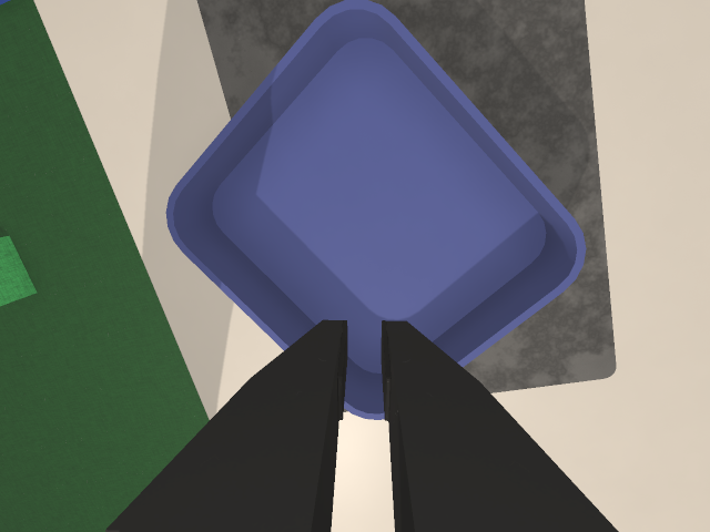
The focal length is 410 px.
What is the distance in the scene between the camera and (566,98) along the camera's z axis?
30.1cm

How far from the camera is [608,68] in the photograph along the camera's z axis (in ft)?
0.961

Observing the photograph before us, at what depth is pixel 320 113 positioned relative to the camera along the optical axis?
1.057 feet

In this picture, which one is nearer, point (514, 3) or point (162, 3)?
point (514, 3)

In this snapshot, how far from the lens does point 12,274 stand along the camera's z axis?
1.360 m

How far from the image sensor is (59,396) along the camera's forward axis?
153.9 cm

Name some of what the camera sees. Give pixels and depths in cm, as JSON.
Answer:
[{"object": "bin", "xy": [372, 204], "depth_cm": 33.6}]

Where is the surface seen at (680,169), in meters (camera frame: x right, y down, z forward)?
(0.244, -0.073, 0.304)

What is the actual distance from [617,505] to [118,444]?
5.648ft

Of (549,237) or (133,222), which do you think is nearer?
(549,237)

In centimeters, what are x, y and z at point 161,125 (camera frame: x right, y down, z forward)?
(-16.4, -11.9, 34.4)

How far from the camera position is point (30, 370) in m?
1.524

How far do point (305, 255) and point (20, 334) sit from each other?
5.440 ft

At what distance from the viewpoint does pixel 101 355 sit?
4.811 ft

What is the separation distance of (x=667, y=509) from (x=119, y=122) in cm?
60.7

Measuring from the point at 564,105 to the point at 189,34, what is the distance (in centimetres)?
29.6

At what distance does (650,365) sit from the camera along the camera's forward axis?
13.60 inches

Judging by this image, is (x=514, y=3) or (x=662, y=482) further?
(x=662, y=482)
